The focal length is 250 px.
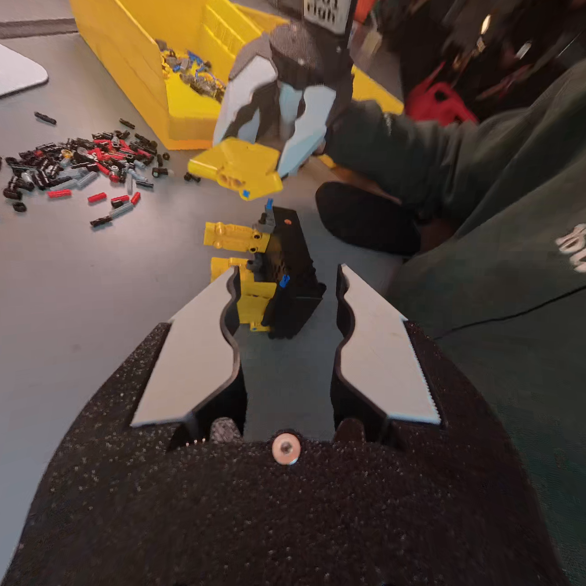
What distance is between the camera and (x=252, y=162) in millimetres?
155

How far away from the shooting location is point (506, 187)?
26.2 centimetres

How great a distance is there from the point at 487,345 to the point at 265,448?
19.7cm

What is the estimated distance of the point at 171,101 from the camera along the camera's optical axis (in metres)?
0.359

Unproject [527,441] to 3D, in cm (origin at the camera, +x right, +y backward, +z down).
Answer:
(13.1, -13.7, 8.3)

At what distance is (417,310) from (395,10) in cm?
378.6

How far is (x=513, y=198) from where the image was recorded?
26.1 cm

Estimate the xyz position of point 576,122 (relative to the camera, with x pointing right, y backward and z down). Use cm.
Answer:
(25.5, -22.1, -15.3)

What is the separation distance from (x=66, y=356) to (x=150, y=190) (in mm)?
181

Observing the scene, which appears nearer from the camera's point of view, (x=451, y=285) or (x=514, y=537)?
(x=514, y=537)

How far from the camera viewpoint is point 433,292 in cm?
24.8

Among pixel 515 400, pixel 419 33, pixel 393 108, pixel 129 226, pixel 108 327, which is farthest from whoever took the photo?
pixel 419 33

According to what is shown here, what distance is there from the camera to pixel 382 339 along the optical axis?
0.085 m

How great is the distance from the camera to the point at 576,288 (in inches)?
6.15

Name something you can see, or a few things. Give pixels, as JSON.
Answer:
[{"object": "black-and-yellow assembly", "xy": [279, 273]}]

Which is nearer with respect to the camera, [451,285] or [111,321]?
[111,321]

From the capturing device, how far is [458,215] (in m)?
0.363

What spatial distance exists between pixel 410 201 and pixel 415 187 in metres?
0.027
